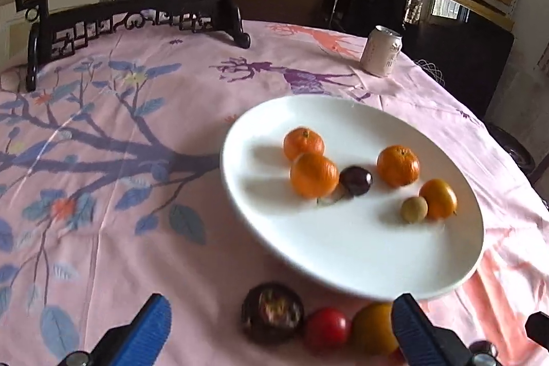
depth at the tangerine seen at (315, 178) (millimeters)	252
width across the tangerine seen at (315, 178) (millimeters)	40
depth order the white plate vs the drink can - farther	drink can
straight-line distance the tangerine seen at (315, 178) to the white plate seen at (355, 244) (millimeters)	63
